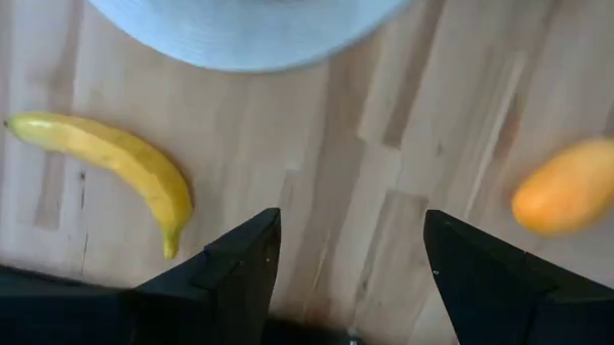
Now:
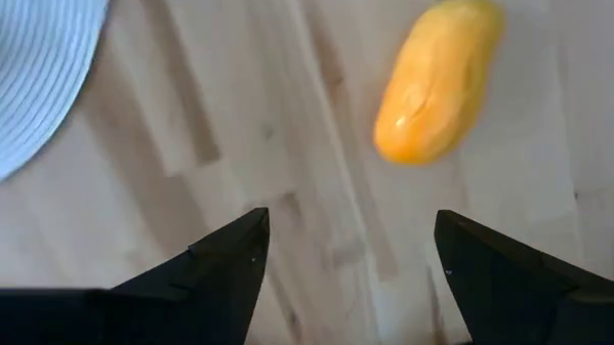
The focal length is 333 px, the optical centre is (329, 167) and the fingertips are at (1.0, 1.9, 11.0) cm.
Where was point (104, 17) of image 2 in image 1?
[391, 15]
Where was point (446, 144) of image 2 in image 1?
[562, 229]
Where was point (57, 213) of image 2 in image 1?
[263, 116]
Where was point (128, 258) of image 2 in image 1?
[286, 175]
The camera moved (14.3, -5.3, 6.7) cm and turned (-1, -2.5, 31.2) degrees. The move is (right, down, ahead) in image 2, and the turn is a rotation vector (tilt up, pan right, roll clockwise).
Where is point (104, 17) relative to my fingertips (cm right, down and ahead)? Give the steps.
Same point in image 1: (391, 15)
Lens distortion: small
With the camera's turn undone = (391, 15) rotated by (1, 2.5, -31.2) degrees = (315, -7)
Shift in x = 315 - 104 = 211 px
Pixels from centre = 315 - 329 = -14 px
Depth = (focal length * move right - pixels from centre * move ahead) / shift = (333 * 14.3 - (-14) * 6.7) / 211 = (4761.9 - (-93.8)) / 211 = 4855.7 / 211 = 23.0 cm
Right of the camera ~ -15.8 cm
Down from the camera ~ -10.5 cm
Offset = (right, down, depth) - fingertips = (-15.8, -10.5, 23.0) - (1.0, 1.9, 11.0) = (-16.8, -12.4, 12.0) cm
Would closing now pinch that exact spot? no
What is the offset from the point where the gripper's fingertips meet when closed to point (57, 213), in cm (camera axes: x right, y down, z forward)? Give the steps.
Same point in image 1: (263, 116)
Lens distortion: small
With the camera's turn undone = (263, 116) rotated by (1, 2.5, -31.2) degrees = (259, 148)
Shift in x = 259 - 57 = 202 px
Pixels from centre = 259 - 329 = -70 px
Depth = (focal length * move right - pixels from centre * move ahead) / shift = (333 * 14.3 - (-70) * 6.7) / 202 = (4761.9 - (-469)) / 202 = 5230.9 / 202 = 25.9 cm
Right of the camera ~ -21.4 cm
Down from the camera ~ 3.6 cm
Offset = (right, down, depth) - fingertips = (-21.4, 3.6, 25.9) - (1.0, 1.9, 11.0) = (-22.4, 1.7, 14.9) cm
Would closing now pinch that exact spot? no
